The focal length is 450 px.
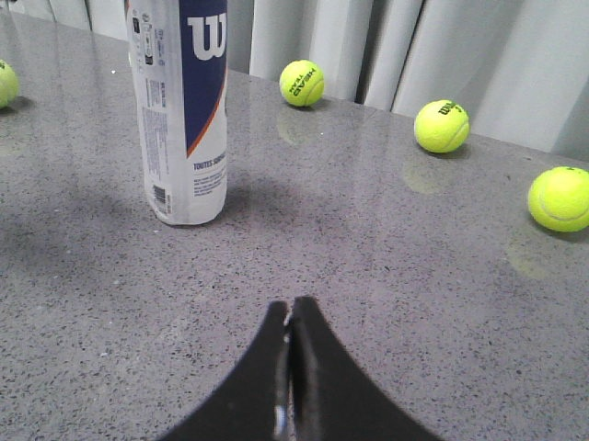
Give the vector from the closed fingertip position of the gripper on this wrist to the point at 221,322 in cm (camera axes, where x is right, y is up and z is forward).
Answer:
(-5.4, -5.0, 21.6)

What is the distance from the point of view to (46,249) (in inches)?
14.75

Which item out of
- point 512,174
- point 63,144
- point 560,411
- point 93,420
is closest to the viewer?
point 93,420

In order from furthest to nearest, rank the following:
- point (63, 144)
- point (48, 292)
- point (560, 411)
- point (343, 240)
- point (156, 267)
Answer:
point (63, 144) > point (343, 240) > point (156, 267) > point (48, 292) > point (560, 411)

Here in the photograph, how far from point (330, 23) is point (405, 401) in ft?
1.815

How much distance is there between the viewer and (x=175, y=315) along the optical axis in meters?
0.333

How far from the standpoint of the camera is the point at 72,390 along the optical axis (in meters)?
0.278

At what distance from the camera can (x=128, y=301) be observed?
338mm

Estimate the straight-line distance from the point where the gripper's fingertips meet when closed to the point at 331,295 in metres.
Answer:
0.255

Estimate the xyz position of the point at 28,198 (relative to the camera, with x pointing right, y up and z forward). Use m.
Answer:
(-0.245, 0.010, 0.427)

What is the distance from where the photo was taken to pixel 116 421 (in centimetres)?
26.5

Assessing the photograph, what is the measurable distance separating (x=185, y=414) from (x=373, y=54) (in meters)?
0.581

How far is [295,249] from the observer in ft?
1.344

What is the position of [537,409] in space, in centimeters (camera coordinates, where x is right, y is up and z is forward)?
(16.3, -13.2, 30.2)

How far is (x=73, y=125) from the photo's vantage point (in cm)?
55.4

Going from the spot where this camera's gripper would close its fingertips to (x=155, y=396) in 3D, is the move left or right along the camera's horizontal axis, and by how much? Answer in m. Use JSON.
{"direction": "left", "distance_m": 0.087}

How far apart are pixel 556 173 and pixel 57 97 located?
0.610 metres

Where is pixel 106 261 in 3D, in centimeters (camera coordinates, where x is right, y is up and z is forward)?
(-15.1, -4.2, 37.1)

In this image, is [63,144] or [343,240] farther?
[63,144]

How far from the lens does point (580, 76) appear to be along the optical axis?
586 mm

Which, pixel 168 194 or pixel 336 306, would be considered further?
pixel 168 194

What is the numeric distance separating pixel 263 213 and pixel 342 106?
318 mm

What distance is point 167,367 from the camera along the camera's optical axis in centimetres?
29.7

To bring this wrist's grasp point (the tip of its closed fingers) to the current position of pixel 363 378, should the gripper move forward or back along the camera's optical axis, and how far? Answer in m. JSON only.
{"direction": "back", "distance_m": 0.039}

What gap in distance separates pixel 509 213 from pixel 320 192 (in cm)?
20.8

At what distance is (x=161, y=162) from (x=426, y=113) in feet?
1.163

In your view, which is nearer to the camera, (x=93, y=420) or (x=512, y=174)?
(x=93, y=420)
